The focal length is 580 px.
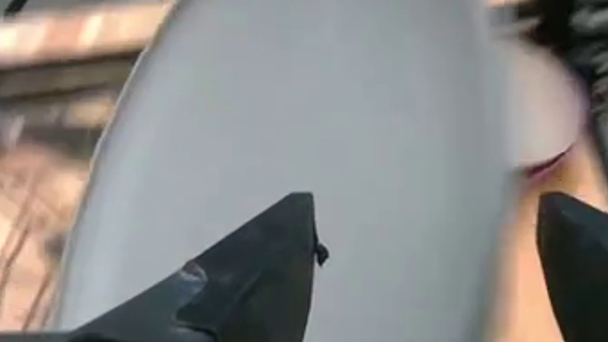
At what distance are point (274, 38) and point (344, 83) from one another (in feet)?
0.146

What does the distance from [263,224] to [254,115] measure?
0.132 m

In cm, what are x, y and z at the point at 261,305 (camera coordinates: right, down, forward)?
(-0.5, 1.6, 7.3)

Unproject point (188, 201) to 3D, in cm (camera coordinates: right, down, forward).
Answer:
(-4.4, 1.1, 23.4)

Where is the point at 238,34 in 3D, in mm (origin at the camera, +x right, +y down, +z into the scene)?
(-26, -55, 237)

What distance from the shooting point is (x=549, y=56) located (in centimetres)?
62.5

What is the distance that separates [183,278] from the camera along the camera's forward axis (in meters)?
0.076

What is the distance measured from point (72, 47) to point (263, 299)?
0.812m

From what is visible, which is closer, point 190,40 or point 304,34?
point 304,34

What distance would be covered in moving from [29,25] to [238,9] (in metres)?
0.734

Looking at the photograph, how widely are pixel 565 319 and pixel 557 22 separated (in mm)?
594

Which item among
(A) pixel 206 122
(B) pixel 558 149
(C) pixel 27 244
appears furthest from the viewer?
(C) pixel 27 244

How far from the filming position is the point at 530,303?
0.463 metres

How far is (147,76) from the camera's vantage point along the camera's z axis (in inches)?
10.53

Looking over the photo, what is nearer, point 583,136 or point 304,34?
point 304,34

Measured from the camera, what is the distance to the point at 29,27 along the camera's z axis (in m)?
0.859

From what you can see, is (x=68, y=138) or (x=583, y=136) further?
(x=68, y=138)

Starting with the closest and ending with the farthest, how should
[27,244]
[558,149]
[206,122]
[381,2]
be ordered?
[381,2]
[206,122]
[558,149]
[27,244]

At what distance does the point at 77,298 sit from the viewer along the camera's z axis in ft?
0.857

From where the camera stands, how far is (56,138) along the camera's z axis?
67.1cm

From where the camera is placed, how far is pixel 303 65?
209 mm

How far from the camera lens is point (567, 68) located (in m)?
0.605

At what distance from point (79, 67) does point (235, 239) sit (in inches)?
29.15
